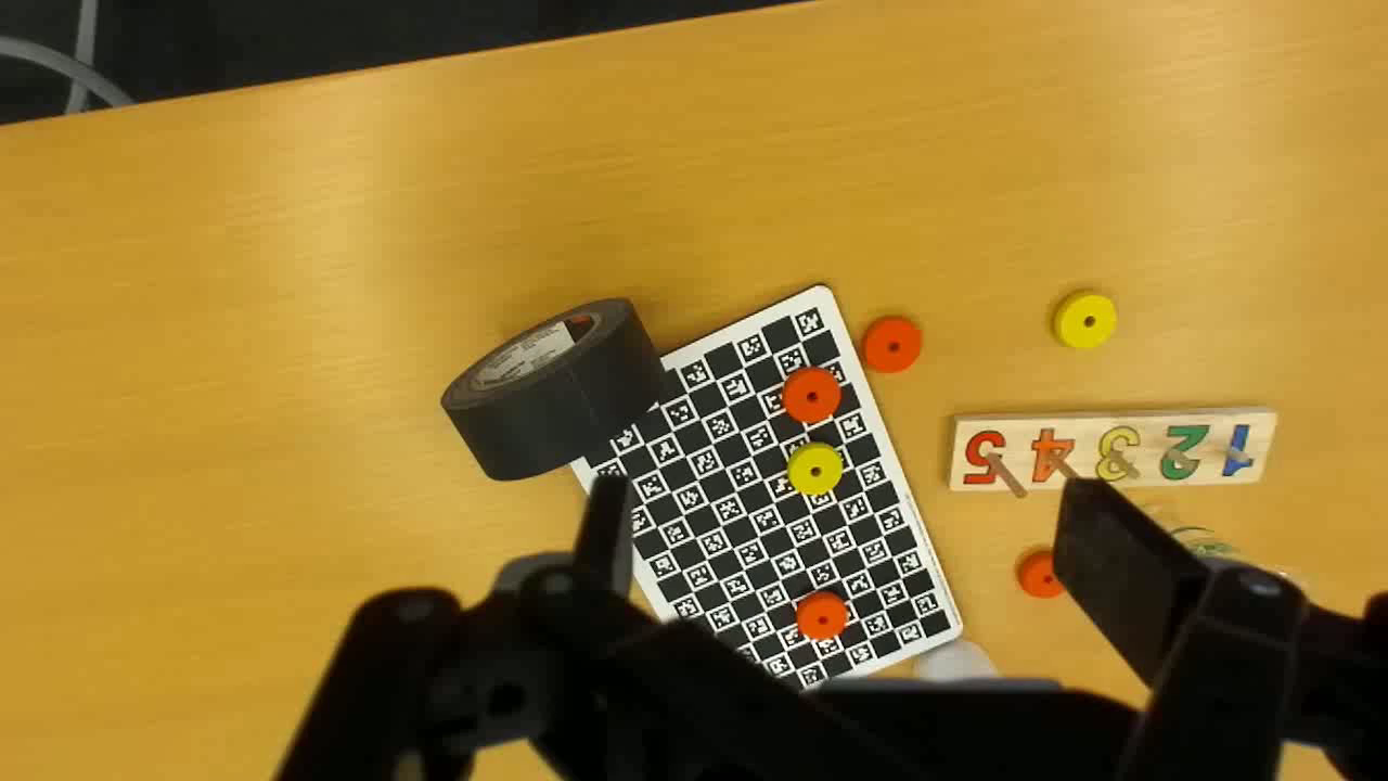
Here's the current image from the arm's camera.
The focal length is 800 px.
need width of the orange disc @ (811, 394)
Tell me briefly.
38 millimetres

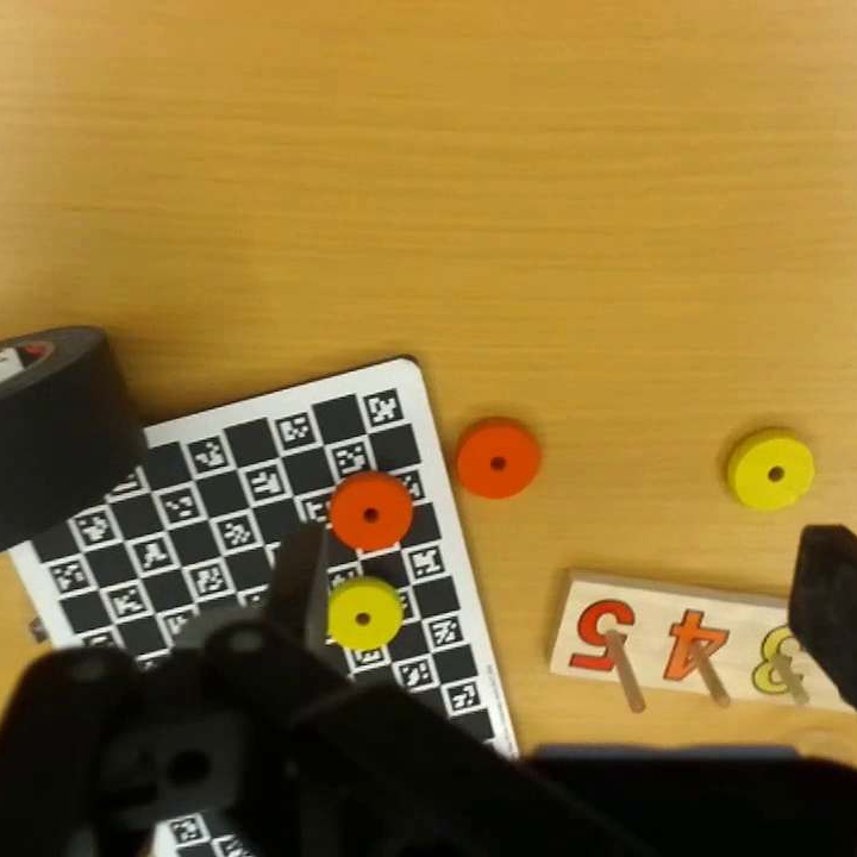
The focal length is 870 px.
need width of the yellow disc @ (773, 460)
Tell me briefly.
37 millimetres

